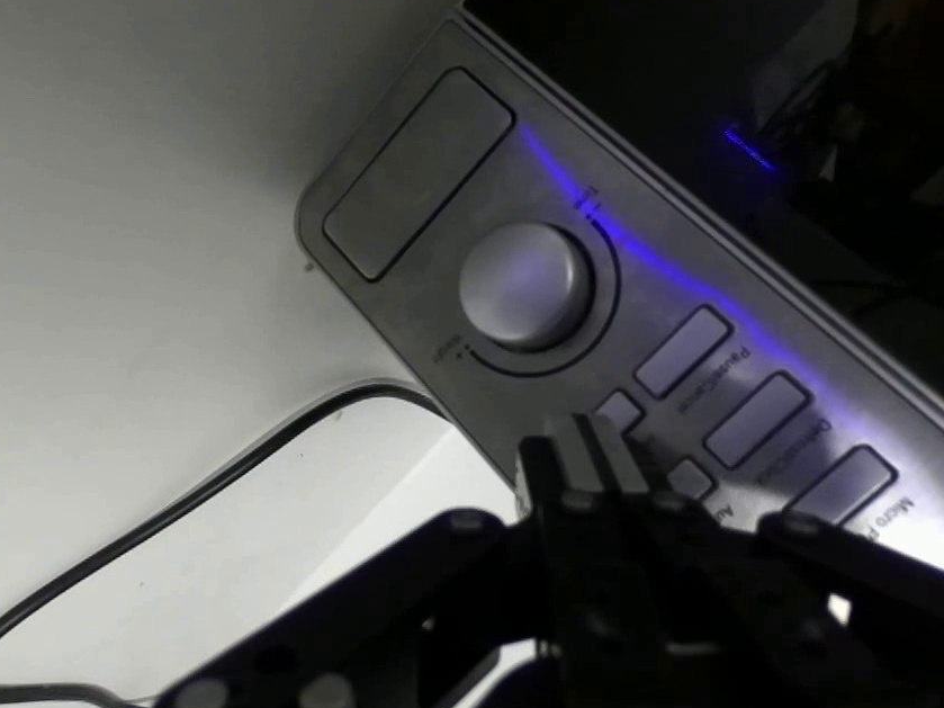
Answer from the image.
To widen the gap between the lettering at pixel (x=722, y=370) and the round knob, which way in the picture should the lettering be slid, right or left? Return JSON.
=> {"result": "right"}
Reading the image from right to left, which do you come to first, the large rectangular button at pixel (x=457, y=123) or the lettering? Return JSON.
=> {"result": "the lettering"}
